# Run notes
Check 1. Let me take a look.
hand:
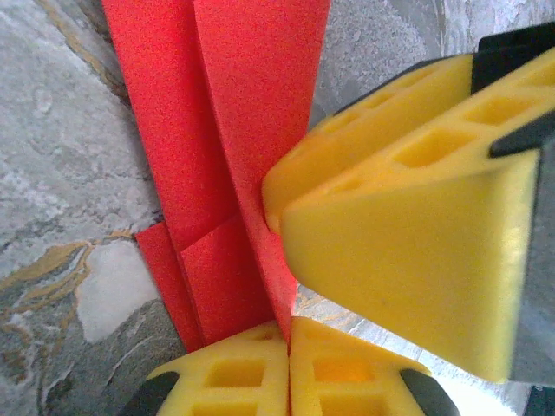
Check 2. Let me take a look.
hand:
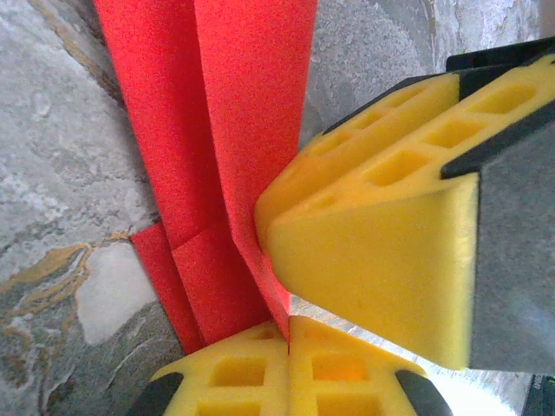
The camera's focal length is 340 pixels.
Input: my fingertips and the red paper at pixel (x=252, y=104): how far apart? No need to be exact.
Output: approximately 6 centimetres
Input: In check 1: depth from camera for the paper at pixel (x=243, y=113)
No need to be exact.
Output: approximately 8 centimetres
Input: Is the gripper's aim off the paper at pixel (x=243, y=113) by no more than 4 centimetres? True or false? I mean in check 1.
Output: false
